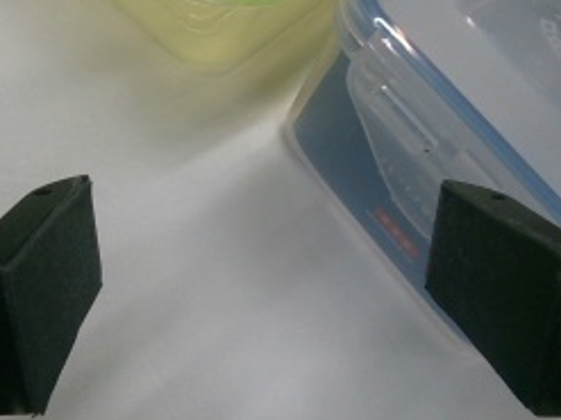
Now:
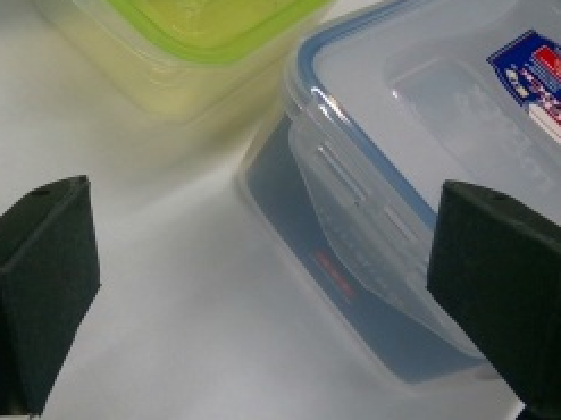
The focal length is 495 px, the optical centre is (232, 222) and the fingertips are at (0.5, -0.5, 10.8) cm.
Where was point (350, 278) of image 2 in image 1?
[415, 234]
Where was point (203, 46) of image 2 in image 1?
out of view
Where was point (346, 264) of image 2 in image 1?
[411, 219]
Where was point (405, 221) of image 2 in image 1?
[485, 167]
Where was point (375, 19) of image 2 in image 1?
out of view
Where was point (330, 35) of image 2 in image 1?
out of view
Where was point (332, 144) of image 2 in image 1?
[398, 82]
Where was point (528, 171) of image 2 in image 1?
out of view
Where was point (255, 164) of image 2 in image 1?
[305, 112]
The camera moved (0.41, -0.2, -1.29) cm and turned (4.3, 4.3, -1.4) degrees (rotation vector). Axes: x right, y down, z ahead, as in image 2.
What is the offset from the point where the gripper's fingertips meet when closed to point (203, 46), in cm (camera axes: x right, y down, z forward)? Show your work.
In image 1: out of view, so can't triangulate
Depth ≈ 15.8 cm
Right of the camera = (x - centre x) · depth / focal length = (203 - 232) · 15.8 / 495 = -0.9 cm
Down from the camera = (y - centre y) · depth / focal length = (46 - 222) · 15.8 / 495 = -5.6 cm
From the fingertips = (right, down, depth) - fingertips = (-0.9, -5.6, 15.8) - (0.5, -0.5, 10.8) = (-1.4, -5.1, 5.0) cm
Between the fingers? no
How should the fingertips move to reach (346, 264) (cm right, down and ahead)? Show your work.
In image 1: (411, 219)
Lens distortion: small
Without the rotation = (411, 219) rotated by (-4.3, -4.3, 1.4) degrees = (370, 260)
Shift in x = 370 - 346 = 24 px
Pixels from centre = 370 - 232 = 138 px
Depth = (focal length · move right - pixels from centre · move ahead) / shift = (495 · 0.41 - 138 · (-1.29)) / 24 = (202.95 - (-178.02)) / 24 = 380.97 / 24 = 15.9 cm
Right of the camera = (x - centre x) · depth / focal length = (346 - 232) · 15.9 / 495 = 3.7 cm
Down from the camera = (y - centre y) · depth / focal length = (264 - 222) · 15.9 / 495 = 1.3 cm
From the fingertips = (right, down, depth) - fingertips = (3.7, 1.3, 15.9) - (0.5, -0.5, 10.8) = (3.2, 1.8, 5.1) cm
Between the fingers? no
